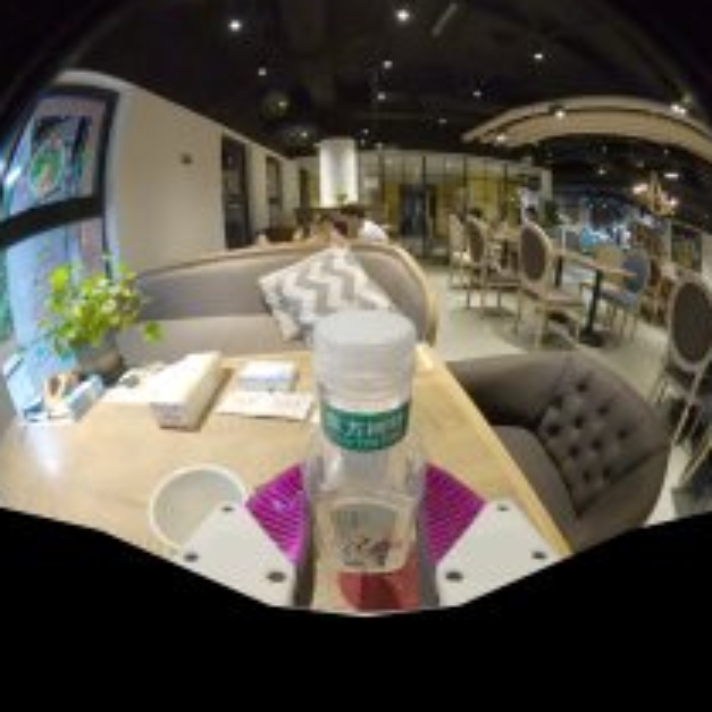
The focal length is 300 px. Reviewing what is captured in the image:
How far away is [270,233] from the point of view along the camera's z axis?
10.617 ft

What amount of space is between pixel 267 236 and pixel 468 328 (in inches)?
96.18

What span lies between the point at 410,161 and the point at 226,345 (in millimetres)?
5780

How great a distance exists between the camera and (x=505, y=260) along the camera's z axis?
3.835 metres

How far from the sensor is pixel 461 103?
10.117ft

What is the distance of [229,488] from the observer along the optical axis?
0.675ft

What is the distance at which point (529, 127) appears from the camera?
3.029 m

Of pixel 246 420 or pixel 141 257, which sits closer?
pixel 246 420

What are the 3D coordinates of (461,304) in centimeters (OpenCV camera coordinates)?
(118.5, -57.1, 317.2)

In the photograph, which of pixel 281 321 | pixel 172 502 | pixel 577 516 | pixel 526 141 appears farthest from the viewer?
pixel 526 141

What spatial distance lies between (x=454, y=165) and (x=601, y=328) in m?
4.551

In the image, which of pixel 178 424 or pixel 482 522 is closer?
pixel 482 522

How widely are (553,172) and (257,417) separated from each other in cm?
746.6

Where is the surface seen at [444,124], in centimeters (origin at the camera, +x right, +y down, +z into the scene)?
(173.1, -460.1, 436.8)

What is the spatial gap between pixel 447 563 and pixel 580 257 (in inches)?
115.76

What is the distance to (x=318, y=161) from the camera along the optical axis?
5.229 m

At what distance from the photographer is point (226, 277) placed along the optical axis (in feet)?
4.533

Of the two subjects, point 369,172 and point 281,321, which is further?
point 369,172

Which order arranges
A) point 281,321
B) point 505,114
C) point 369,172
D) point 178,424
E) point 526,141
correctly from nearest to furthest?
point 178,424 < point 281,321 < point 505,114 < point 526,141 < point 369,172

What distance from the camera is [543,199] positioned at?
15.594 ft

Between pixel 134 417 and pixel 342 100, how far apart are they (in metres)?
5.110

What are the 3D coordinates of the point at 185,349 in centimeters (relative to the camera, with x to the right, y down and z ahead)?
(-71.6, -2.4, 110.6)

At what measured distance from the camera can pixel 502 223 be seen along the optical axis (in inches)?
190.40
